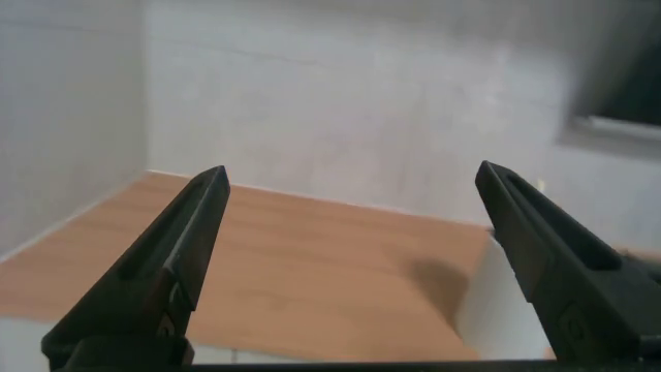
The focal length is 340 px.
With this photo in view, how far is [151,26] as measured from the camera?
2.938 feet

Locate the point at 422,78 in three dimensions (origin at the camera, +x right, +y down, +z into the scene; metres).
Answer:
(0.261, -0.314, 0.932)

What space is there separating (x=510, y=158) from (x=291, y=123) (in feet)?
2.204

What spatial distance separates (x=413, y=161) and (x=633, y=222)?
0.778m

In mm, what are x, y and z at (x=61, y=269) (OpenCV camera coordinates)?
(-462, 135, 570)

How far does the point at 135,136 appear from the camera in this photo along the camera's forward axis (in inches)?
35.98

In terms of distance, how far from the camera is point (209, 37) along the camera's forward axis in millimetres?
908

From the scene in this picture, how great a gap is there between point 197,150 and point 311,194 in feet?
1.237

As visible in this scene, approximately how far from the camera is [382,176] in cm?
104.8

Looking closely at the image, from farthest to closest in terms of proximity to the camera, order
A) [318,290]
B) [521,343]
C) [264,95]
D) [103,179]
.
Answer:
[264,95] > [103,179] > [318,290] > [521,343]

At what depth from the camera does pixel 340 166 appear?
1.041 m

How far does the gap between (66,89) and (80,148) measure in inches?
5.06

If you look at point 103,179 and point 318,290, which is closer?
point 318,290

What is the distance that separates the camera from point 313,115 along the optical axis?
38.61 inches

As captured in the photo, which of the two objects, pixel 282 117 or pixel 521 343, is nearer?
pixel 521 343

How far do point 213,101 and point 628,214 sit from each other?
1.365m

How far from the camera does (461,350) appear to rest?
55.5 centimetres

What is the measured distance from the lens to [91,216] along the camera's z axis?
0.730 m

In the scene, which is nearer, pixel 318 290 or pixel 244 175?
pixel 318 290

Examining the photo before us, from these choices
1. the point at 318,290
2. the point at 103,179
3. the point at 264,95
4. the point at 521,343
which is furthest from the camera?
the point at 264,95

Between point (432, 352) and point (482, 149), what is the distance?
26.54 inches

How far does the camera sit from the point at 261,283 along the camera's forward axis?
0.626 m

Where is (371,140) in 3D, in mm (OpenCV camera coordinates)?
(126, -151, 1005)
